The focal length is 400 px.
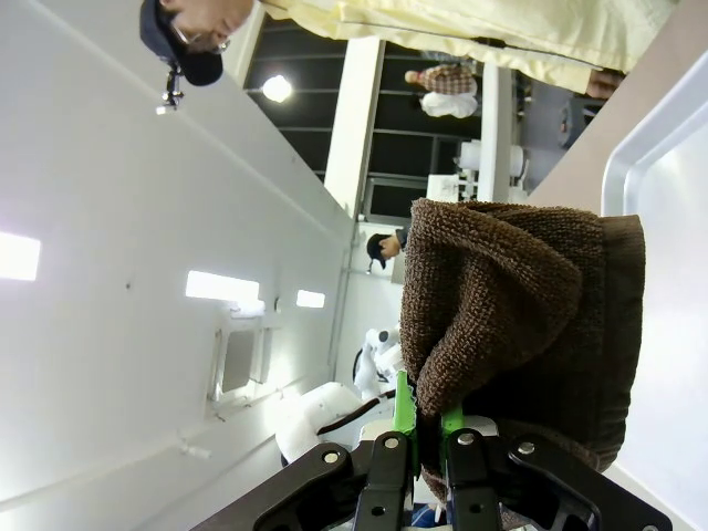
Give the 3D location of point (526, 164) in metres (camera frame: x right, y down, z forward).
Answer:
(1.917, -1.222, 3.954)

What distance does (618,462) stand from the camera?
305 mm

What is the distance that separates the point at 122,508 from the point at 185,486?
702mm

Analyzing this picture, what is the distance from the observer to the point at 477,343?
0.355ft

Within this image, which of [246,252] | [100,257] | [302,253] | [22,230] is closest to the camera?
[22,230]

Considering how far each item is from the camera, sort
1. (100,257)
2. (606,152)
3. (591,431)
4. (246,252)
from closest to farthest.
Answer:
(591,431) < (606,152) < (100,257) < (246,252)

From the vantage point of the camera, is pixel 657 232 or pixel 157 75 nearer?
pixel 657 232

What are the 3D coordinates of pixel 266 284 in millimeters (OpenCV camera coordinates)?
(-754, 65, 3662)

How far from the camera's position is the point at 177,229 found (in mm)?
2345

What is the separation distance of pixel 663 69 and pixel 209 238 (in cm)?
273.9

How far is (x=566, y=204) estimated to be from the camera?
61.7cm

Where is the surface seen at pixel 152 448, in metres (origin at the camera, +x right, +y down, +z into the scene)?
(-1.224, 1.067, 2.167)

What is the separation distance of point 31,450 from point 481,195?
101.73 inches

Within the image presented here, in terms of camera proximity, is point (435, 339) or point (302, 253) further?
point (302, 253)

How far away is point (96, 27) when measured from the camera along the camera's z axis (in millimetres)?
1348

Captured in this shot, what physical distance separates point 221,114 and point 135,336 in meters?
1.628

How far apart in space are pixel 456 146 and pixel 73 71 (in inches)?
225.11

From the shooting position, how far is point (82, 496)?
154.6cm

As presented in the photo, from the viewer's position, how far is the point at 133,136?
72.05 inches

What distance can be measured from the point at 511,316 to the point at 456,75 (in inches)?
224.40

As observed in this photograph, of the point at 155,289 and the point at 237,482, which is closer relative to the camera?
the point at 155,289

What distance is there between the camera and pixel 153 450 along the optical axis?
2169 mm

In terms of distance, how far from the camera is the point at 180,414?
2.481 metres
